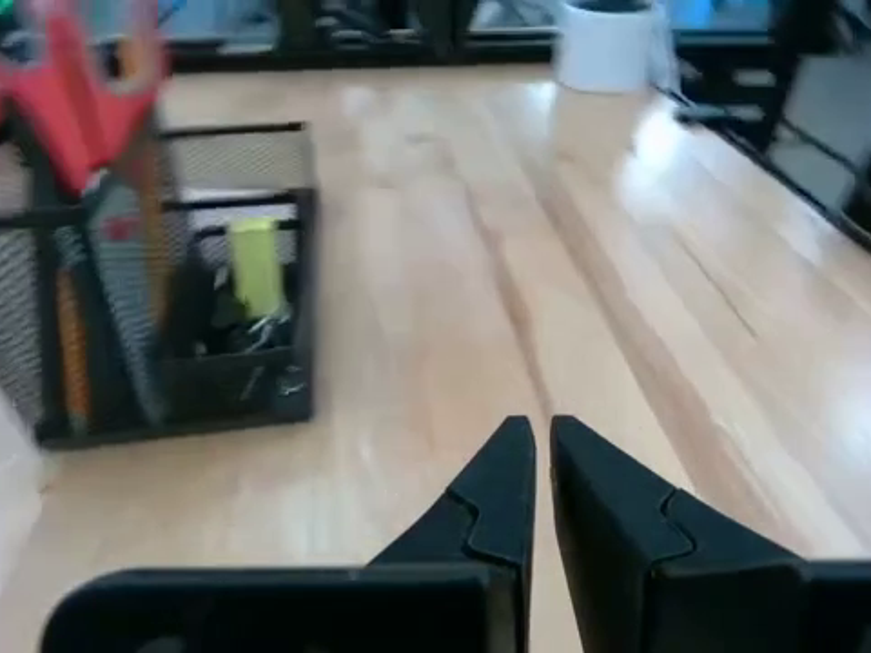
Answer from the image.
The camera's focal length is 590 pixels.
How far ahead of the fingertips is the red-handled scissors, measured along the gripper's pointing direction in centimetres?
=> About 13.3cm
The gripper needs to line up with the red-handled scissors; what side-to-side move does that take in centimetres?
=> Left: 15.7cm
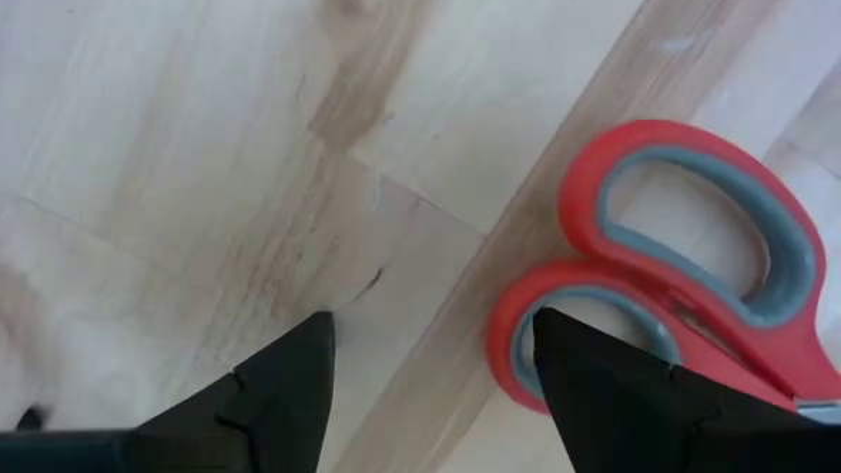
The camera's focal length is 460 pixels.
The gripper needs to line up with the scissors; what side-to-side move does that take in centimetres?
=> Right: 4.6cm
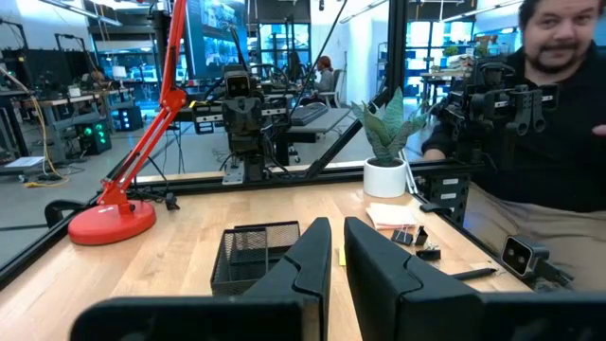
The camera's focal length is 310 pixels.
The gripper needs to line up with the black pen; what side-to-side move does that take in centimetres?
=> Right: 22.8cm
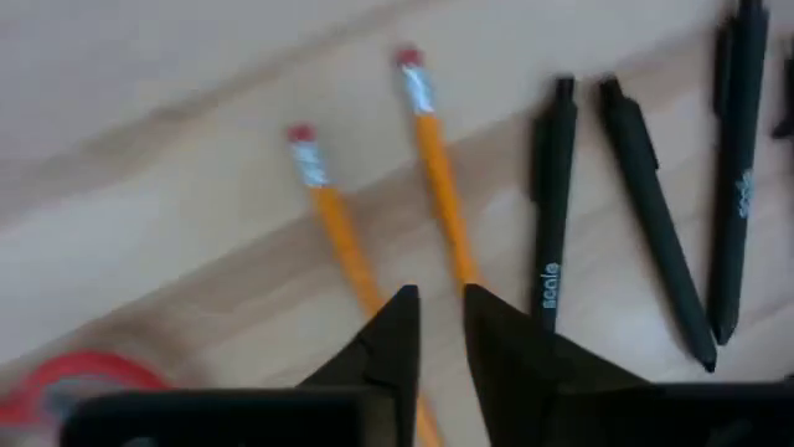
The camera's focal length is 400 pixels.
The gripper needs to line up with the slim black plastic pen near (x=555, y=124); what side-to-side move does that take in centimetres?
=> Right: 4.1cm
